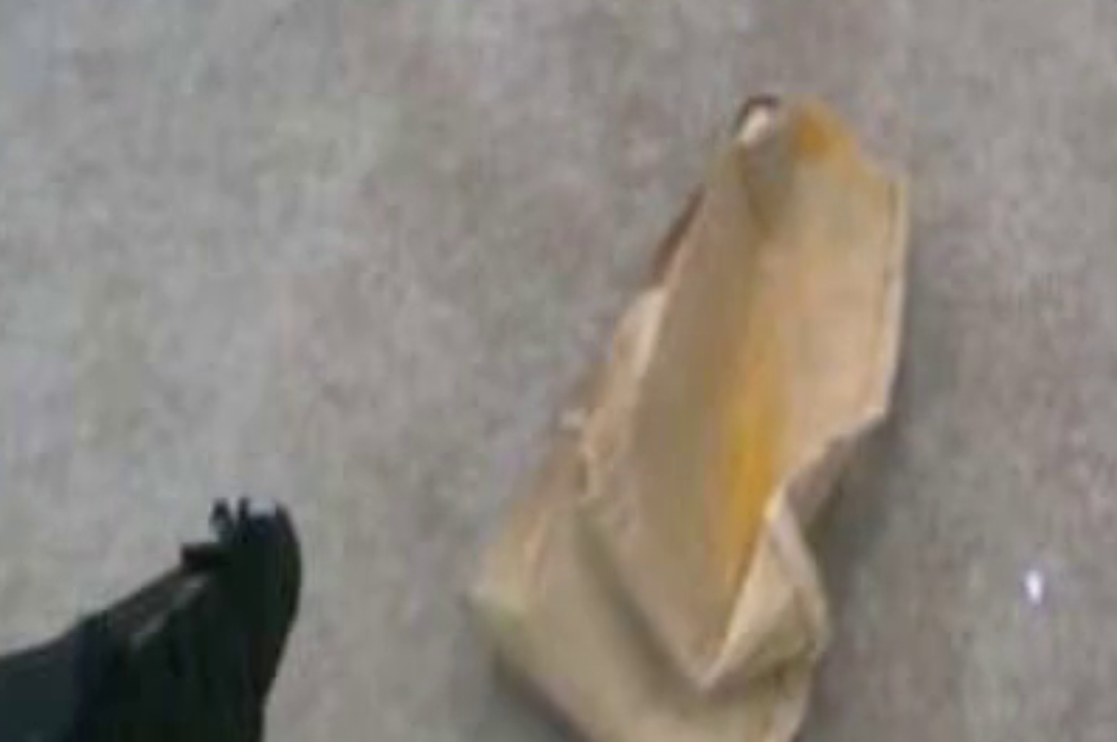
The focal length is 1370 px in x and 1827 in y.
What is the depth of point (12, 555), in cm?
37.3
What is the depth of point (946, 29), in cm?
49.6
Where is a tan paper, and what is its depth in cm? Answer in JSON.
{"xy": [651, 588], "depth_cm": 29.0}
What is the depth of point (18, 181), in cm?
46.1
